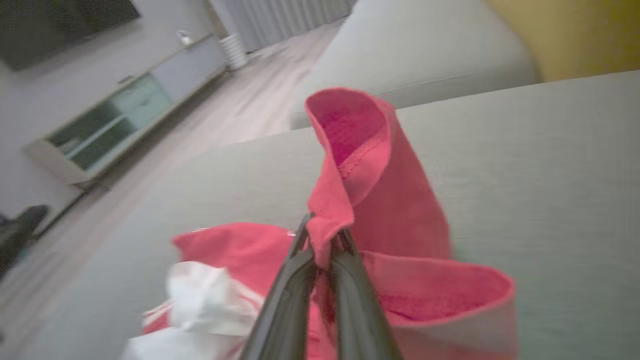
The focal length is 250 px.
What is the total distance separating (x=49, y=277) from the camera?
126.2cm

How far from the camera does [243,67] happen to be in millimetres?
3170

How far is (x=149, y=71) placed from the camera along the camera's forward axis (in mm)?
2066

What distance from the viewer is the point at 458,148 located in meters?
0.27

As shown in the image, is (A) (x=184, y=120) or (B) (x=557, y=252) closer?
(B) (x=557, y=252)

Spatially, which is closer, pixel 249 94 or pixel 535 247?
pixel 535 247

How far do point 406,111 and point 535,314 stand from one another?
1.010 ft

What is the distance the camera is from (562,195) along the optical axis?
191 millimetres

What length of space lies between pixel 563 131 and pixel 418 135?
0.14 meters

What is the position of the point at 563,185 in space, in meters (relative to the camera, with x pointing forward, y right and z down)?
(0.196, 0.201, -0.012)

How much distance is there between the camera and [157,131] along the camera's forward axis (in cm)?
247.8

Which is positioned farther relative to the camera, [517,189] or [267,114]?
[267,114]

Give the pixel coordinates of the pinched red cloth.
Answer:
[365, 170]

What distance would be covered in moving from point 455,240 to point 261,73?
2840 mm

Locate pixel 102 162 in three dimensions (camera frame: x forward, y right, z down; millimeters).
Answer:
(1891, -1720, -293)

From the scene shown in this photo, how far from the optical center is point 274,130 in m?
1.45

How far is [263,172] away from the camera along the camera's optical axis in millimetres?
391

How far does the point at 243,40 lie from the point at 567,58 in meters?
4.30
